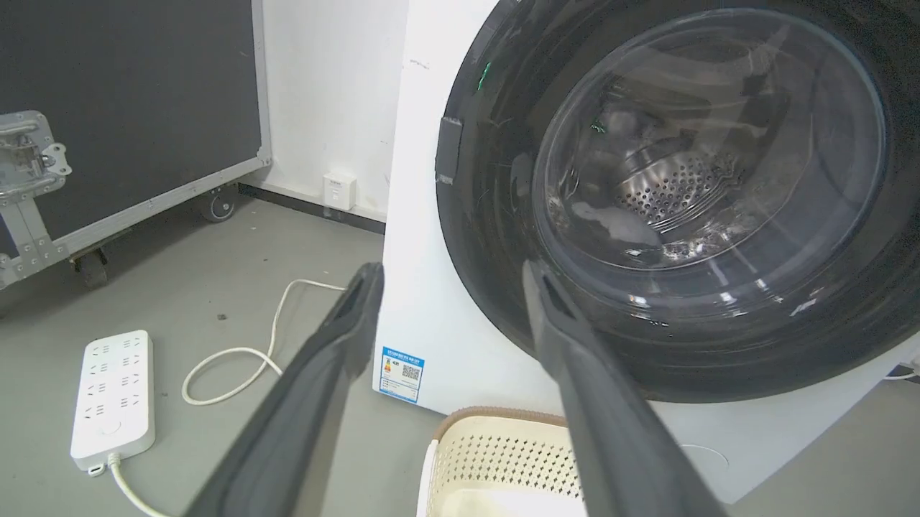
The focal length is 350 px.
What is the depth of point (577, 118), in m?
0.347
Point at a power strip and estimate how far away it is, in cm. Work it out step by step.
Pixel: (113, 418)
Edges: (76, 404), (152, 401)
Size in pixels = √((152 − 76)² + (404 − 401)²) = 76 px
Physical size ≈ 10.8 cm
Distance from the camera = focal length × physical size / size in pixels = 350 × 10.8 / 76 = 49.7 cm
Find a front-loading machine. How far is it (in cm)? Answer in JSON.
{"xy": [663, 144], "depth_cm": 36.0}
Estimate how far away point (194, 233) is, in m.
0.967
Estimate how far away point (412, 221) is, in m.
0.423
